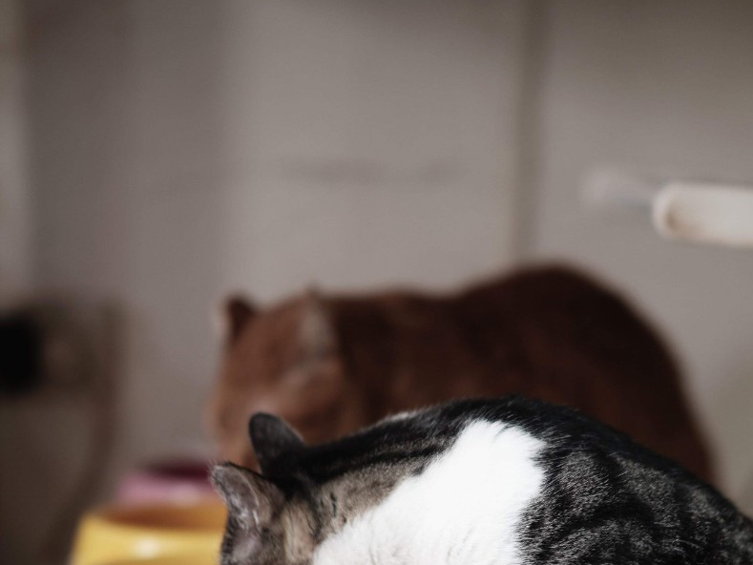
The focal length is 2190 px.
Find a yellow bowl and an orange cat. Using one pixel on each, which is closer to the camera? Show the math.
Yellow bowl: pixel (144, 534), depth ≈ 147.9 cm
Orange cat: pixel (449, 361), depth ≈ 182.5 cm
Compare the depths: 147.9 < 182.5
Answer: yellow bowl
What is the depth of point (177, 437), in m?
2.061
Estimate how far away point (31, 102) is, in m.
1.961
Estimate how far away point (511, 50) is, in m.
1.983
